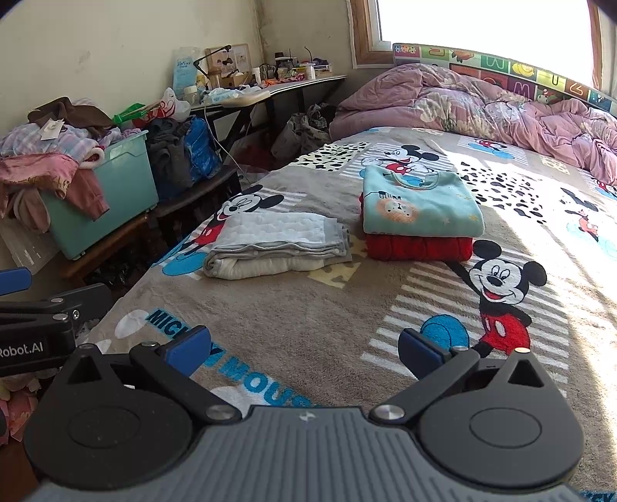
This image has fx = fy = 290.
what is distance of the red garment at (418,247) to the camera
A rough figure will do. Don't use digits.
Forty-six centimetres
How far apart are the red garment at (418,247) and pixel (276,350) in real space, point to point? A rough figure will do. Don't use digits.
Twenty-nine centimetres
Compare pixel (200,64) with pixel (463,227): which one is closer to the camera?
Pixel (463,227)
